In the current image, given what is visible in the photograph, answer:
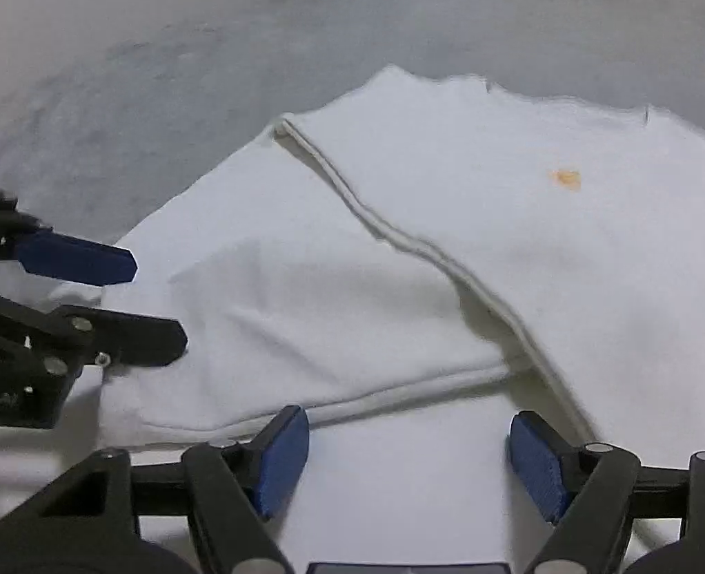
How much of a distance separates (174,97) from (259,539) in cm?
53.5

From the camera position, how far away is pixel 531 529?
0.500 ft

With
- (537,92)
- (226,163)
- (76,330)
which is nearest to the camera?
(76,330)

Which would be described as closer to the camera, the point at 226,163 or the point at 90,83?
the point at 226,163

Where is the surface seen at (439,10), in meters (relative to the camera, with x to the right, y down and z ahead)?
(0.144, -0.492, 0.805)

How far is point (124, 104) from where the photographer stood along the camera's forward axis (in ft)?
1.663

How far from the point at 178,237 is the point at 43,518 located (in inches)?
9.25

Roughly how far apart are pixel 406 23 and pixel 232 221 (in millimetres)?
585

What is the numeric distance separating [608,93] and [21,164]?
0.615 metres

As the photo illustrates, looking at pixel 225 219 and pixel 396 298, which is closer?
pixel 396 298

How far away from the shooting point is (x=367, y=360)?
18.8 cm

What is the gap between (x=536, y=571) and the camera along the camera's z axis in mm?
58

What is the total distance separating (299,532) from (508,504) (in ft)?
0.242

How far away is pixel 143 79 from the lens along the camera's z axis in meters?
0.572

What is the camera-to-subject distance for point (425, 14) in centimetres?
77.5

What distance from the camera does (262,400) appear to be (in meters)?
0.178

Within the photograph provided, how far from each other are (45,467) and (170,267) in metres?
0.126

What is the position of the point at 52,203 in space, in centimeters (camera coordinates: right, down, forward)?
(-24.2, -6.7, 35.5)

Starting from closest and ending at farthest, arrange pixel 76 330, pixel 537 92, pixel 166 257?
1. pixel 76 330
2. pixel 166 257
3. pixel 537 92

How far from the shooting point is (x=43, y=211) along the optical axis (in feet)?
1.139

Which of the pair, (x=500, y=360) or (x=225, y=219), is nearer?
(x=500, y=360)

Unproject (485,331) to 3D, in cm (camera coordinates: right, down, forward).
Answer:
(5.1, 1.7, 19.3)

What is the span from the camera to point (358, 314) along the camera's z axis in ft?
0.736
